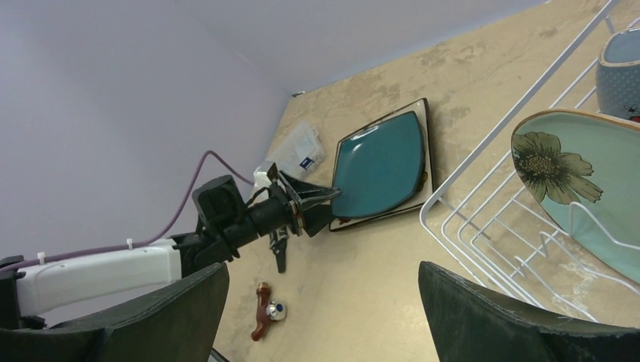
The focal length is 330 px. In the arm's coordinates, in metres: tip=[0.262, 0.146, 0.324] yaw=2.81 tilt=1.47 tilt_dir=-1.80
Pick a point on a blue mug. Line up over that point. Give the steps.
Blue mug: at (619, 60)
Where the gripper would land: below the image
Error right in the image ~ 0.181 m
Error up in the image ~ 0.198 m
Image right, in the arm's axes = (cos(yaw), sin(yaw)) = (cos(2.81), sin(2.81)) = (-0.946, 0.326)
Image up, in the arm's axes = (-sin(yaw), cos(yaw)) = (-0.326, -0.946)
Move = error right * image right + error up * image up = 0.181 * (-0.946, 0.326) + 0.198 * (-0.326, -0.946) = (-0.236, -0.128) m
Target = tip + move = (0.262, 0.146) + (-0.236, -0.128) = (0.026, 0.018) m
Distance to move = sqrt((-0.236)**2 + (-0.128)**2) = 0.268 m
Lined up already (within 0.02 m)? 0.268 >= 0.02, so no
